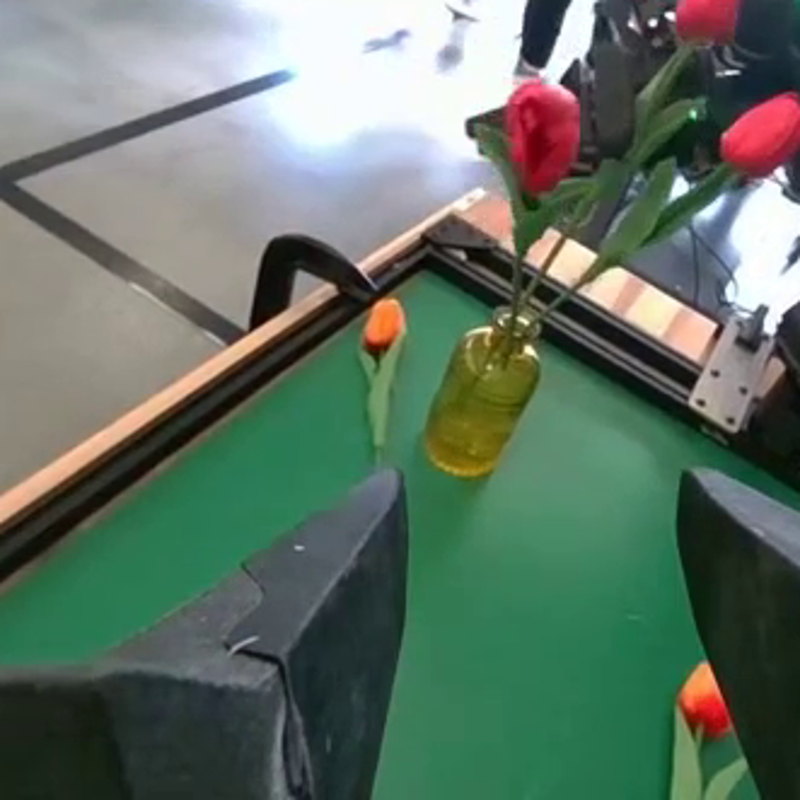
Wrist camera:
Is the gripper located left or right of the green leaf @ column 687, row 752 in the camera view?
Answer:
left
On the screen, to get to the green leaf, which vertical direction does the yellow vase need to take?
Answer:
down
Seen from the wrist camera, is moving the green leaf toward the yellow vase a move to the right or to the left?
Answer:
left
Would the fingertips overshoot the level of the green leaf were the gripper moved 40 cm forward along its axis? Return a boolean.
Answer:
true
